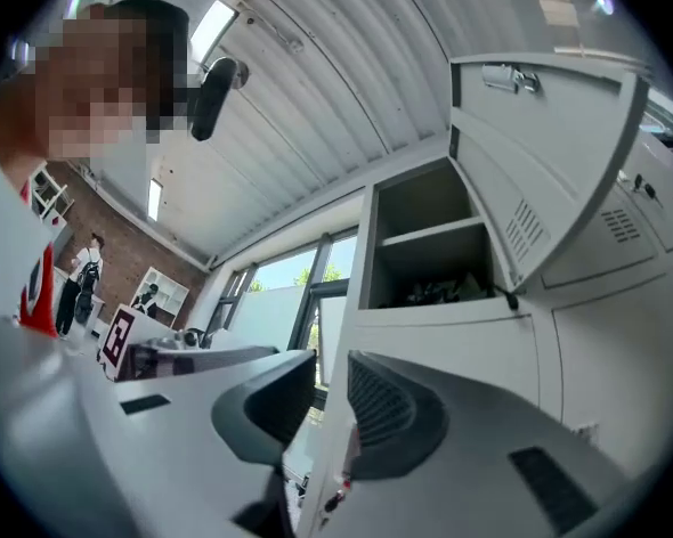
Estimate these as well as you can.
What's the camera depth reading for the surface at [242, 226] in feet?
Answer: 8.1 feet
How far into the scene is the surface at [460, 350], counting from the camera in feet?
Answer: 0.6 feet
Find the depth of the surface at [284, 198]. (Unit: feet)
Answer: 6.3 feet
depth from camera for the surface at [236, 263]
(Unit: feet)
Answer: 9.9 feet
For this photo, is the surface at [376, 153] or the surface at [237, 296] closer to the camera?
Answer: the surface at [376, 153]
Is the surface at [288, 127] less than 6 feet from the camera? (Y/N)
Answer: Y
